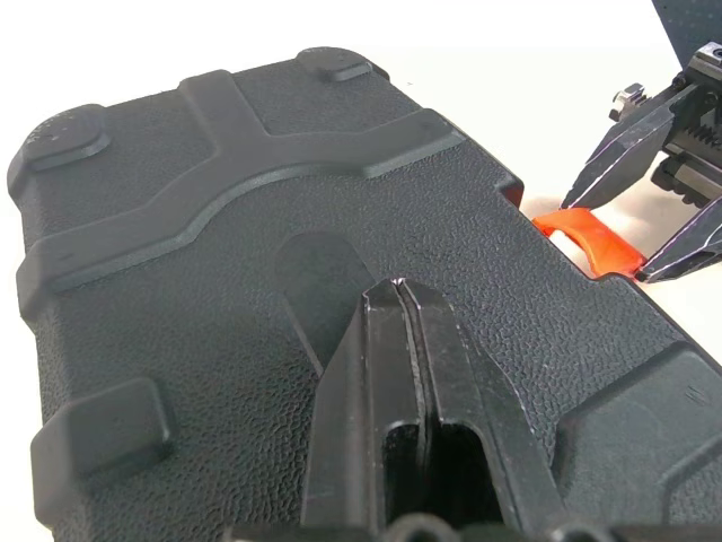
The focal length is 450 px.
shallower of point 296,363 and point 429,331 ... point 429,331
point 452,213 vs point 449,332 closest ... point 449,332
3D distance between point 278,443 and point 429,311 (centimeters) ... 4.0
point 278,443 rearward offset from point 358,363 (centimeters) ... 2.1
viewer distance to point 429,311 (centimeters) ... 7.5
